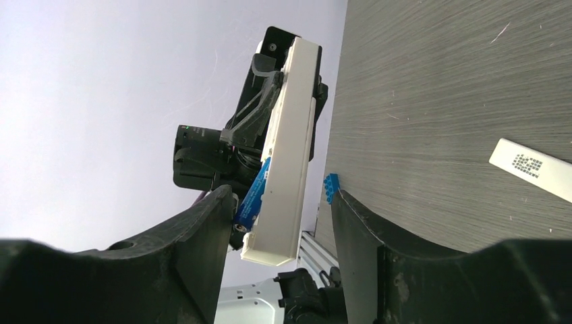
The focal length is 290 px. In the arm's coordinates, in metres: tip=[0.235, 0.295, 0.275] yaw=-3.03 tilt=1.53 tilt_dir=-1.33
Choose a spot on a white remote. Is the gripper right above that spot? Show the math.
White remote: pixel (533, 165)
Where the gripper would land: (281, 195)
Error right in the image: about -0.025 m (as if seen from straight overhead; perspective puts the point's pixel right of the landing spot)
Error up in the image: about 0.077 m
Image right, in the arm's axes = (cos(yaw), sin(yaw)) = (cos(-3.03), sin(-3.03)) = (-0.994, -0.111)
Image up, in the arm's axes = (-sin(yaw), cos(yaw)) = (0.111, -0.994)
Move = error right * image right + error up * image up = -0.025 * (-0.994, -0.111) + 0.077 * (0.111, -0.994) = (0.033, -0.074) m
New position = tip + move = (0.235, 0.295) + (0.033, -0.074) = (0.268, 0.221) m
Distance to move = sqrt(0.033^2 + (-0.074)^2) = 0.081 m
Lined up (within 0.02 m)? 0.081 >= 0.02, so no
